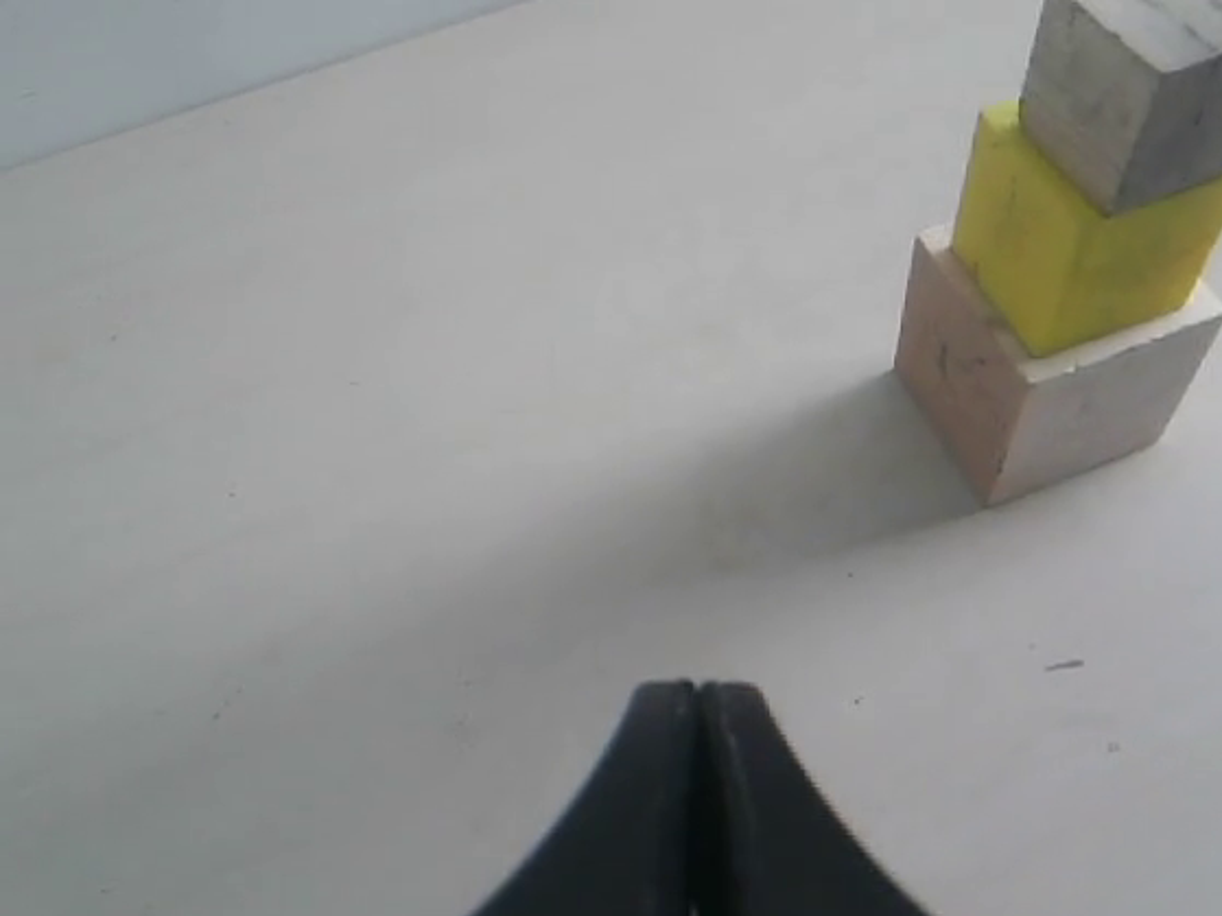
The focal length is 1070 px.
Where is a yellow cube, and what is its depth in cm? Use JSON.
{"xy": [1072, 272], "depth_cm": 33.7}
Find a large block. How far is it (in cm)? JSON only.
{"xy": [1028, 425], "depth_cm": 38.5}
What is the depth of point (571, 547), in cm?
42.9
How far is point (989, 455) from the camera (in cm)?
41.0
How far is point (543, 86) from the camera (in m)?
0.590
